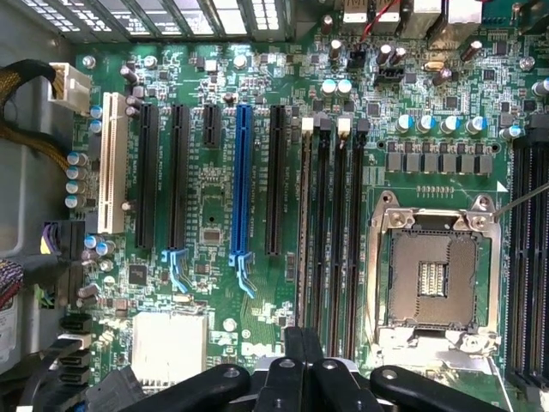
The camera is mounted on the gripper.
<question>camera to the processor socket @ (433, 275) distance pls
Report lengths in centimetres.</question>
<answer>20.1 centimetres</answer>
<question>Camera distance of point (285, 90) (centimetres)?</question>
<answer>21.1 centimetres</answer>
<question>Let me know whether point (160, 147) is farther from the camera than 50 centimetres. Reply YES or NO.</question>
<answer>NO</answer>
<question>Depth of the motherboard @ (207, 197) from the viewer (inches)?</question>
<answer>8.4 inches</answer>
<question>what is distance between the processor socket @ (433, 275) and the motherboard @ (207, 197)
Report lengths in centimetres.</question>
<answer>14.6 centimetres</answer>
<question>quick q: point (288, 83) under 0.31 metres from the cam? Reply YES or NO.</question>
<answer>YES</answer>
